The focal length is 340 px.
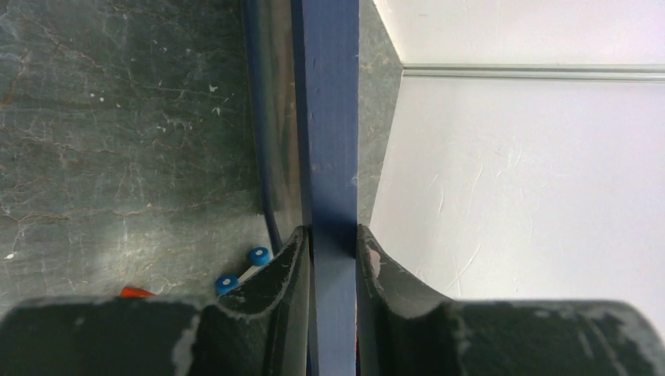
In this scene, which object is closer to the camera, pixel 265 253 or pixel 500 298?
pixel 265 253

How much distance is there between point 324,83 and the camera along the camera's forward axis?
0.373ft

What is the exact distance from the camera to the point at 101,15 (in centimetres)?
26.3

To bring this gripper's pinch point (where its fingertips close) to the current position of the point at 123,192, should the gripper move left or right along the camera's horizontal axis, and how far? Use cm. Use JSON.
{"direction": "left", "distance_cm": 19.1}

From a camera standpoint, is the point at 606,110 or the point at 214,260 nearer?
the point at 214,260

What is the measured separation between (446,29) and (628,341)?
2.839ft

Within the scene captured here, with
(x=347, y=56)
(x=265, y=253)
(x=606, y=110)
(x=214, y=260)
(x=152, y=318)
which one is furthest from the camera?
(x=606, y=110)

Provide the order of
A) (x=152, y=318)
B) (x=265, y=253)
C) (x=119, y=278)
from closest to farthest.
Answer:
(x=152, y=318) → (x=119, y=278) → (x=265, y=253)

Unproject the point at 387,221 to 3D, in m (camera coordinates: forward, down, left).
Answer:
(0.912, 0.086, -0.134)

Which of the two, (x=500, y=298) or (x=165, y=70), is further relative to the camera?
(x=500, y=298)

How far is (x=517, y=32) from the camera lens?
73.3cm

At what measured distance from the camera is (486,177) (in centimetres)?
84.4

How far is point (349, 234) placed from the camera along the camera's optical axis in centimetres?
13.8

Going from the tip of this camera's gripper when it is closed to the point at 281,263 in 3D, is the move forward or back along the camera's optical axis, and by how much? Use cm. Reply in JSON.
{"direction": "back", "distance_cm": 5.2}

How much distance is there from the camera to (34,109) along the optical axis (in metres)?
0.237

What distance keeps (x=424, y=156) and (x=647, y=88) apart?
1.642 ft

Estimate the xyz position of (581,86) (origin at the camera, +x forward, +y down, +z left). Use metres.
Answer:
(0.796, -0.244, -0.578)

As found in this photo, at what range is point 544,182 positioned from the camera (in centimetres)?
79.3

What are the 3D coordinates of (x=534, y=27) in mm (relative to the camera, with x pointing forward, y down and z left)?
(707, -341, -414)

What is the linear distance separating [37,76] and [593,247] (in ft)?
3.085

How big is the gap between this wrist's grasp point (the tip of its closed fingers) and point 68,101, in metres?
0.242

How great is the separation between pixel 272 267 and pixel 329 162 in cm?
4.6

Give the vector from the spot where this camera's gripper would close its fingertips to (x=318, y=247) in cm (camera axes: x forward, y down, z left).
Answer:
(-1.4, 0.5, 0.6)

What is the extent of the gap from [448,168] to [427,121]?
144mm

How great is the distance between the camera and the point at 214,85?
372 millimetres

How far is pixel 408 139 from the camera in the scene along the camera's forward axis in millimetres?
935

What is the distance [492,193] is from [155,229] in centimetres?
75.1
